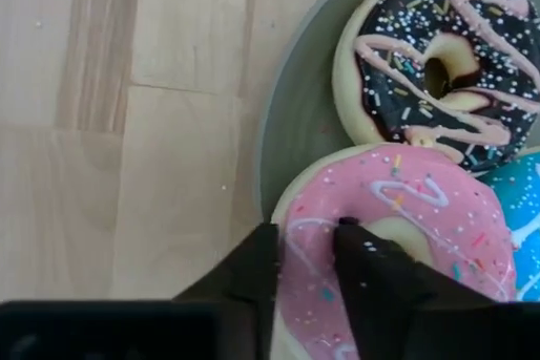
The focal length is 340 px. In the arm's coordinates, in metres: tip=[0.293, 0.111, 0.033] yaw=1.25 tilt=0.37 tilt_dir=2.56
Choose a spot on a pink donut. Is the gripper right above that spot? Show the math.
Pink donut: pixel (373, 183)
Spot straight below the gripper: (307, 230)
Error right in the image ≈ 0.015 m
Error up in the image ≈ 0.016 m
Image right, in the arm's axes = (cos(yaw), sin(yaw)) = (cos(1.25), sin(1.25)) = (0.315, 0.949)
Image up, in the arm's axes = (-sin(yaw), cos(yaw)) = (-0.949, 0.315)
Move = error right × image right + error up × image up = 0.015 × (0.315, 0.949) + 0.016 × (-0.949, 0.315) = (-0.010, 0.019) m
Goal = tip + move = (0.293, 0.111) + (-0.010, 0.019) = (0.283, 0.130) m
Length of the move = √((-0.010)² + 0.019²) = 0.021 m
Lined up (within 0.02 m)? 0.021 ≥ 0.02, so no
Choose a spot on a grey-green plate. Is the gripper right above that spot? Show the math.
Grey-green plate: pixel (304, 134)
Spot straight below the gripper: (307, 230)
Error right in the image ≈ 0.004 m
Error up in the image ≈ 0.034 m
Image right, in the arm's axes = (cos(yaw), sin(yaw)) = (cos(1.25), sin(1.25)) = (0.315, 0.949)
Image up, in the arm's axes = (-sin(yaw), cos(yaw)) = (-0.949, 0.315)
Move = error right × image right + error up × image up = 0.004 × (0.315, 0.949) + 0.034 × (-0.949, 0.315) = (-0.031, 0.015) m
Goal = tip + move = (0.293, 0.111) + (-0.031, 0.015) = (0.262, 0.126) m
Length of the move = √((-0.031)² + 0.015²) = 0.034 m
Lined up (within 0.02 m)? 0.034 ≥ 0.02, so no
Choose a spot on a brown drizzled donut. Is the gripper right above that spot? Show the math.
Brown drizzled donut: pixel (464, 25)
Spot straight below the gripper: (307, 230)
Error right in the image ≈ 0.056 m
Error up in the image ≈ 0.070 m
Image right, in the arm's axes = (cos(yaw), sin(yaw)) = (cos(1.25), sin(1.25)) = (0.315, 0.949)
Image up, in the arm's axes = (-sin(yaw), cos(yaw)) = (-0.949, 0.315)
Move = error right × image right + error up × image up = 0.056 × (0.315, 0.949) + 0.070 × (-0.949, 0.315) = (-0.049, 0.075) m
Goal = tip + move = (0.293, 0.111) + (-0.049, 0.075) = (0.244, 0.186) m
Length of the move = √((-0.049)² + 0.075²) = 0.090 m
Lined up (within 0.02 m)? 0.090 ≥ 0.02, so no
